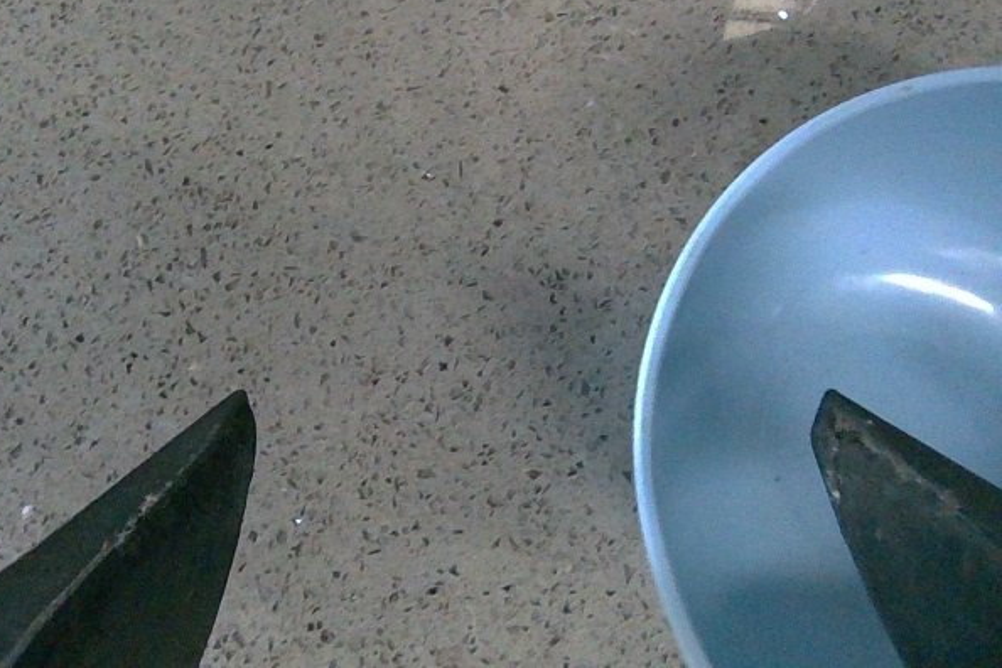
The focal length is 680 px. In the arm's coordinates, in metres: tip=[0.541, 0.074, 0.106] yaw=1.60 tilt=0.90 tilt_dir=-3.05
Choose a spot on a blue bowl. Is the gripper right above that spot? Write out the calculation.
Blue bowl: pixel (842, 270)
Going straight down, the gripper lands at: (514, 459)
Error right in the picture ≈ 0.076 m
Error up in the picture ≈ 0.042 m
Picture right, in the arm's axes = (cos(yaw), sin(yaw)) = (cos(1.60), sin(1.60)) = (-0.029, 1.000)
Picture up, in the arm's axes = (-sin(yaw), cos(yaw)) = (-1.000, -0.029)
Move = error right * picture right + error up * picture up = 0.076 * (-0.029, 1.000) + 0.042 * (-1.000, -0.029) = (-0.044, 0.075) m
Target = tip + move = (0.541, 0.074) + (-0.044, 0.075) = (0.497, 0.149) m
Distance to move = sqrt((-0.044)^2 + 0.075^2) = 0.087 m
Lined up (within 0.02 m)? 0.087 >= 0.02, so no
